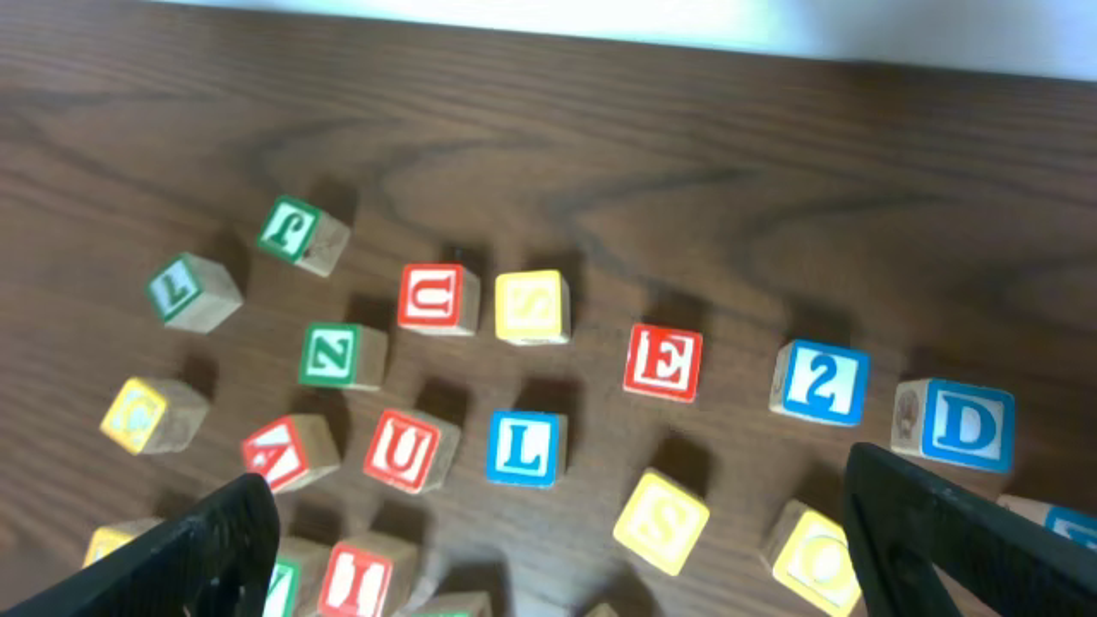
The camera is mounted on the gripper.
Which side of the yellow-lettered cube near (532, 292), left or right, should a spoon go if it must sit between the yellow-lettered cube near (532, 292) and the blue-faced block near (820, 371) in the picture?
right
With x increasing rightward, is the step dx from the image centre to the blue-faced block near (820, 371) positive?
yes
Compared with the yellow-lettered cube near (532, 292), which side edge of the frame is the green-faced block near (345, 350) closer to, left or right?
left
